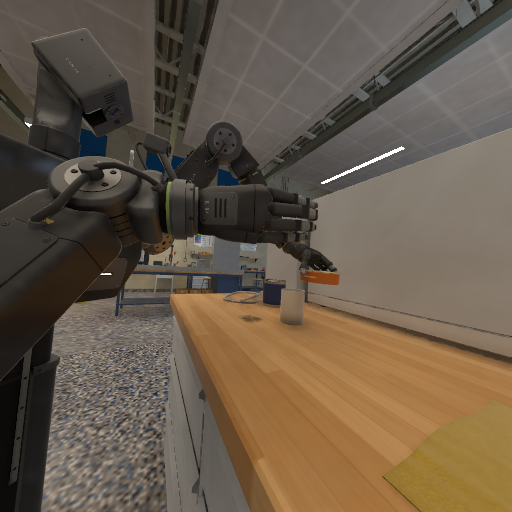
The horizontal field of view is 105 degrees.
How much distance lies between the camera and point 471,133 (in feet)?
11.208

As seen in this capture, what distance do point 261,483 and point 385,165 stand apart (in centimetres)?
586.3

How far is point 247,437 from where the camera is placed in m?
0.215

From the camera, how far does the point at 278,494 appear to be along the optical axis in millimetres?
163

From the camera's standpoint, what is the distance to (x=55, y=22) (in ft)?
7.090

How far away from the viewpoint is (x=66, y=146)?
0.342 meters

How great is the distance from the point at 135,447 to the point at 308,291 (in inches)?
54.67

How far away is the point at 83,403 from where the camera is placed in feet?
4.877

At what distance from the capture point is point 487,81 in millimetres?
2502

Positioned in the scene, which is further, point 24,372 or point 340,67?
point 340,67

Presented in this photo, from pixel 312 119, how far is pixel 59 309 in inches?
161.41

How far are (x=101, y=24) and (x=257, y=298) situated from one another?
3.440 m

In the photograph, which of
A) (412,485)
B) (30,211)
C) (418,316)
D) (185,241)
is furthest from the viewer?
(185,241)

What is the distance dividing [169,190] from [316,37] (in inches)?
123.23

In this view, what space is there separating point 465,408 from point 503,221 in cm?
46.3

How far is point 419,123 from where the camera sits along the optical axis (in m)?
3.266

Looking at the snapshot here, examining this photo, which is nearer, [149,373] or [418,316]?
[418,316]

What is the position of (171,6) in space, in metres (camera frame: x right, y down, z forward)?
(-1.587, -4.687, 3.676)

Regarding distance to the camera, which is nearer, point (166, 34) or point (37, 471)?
point (37, 471)

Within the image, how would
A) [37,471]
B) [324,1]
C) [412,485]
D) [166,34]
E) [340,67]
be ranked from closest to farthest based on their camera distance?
[412,485] → [37,471] → [324,1] → [340,67] → [166,34]

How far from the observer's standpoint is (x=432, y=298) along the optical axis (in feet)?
1.904

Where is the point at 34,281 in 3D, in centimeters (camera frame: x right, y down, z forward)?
(-14.5, 1.7, 12.8)

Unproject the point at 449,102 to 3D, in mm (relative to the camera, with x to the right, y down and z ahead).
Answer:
(2806, -2226, 2838)
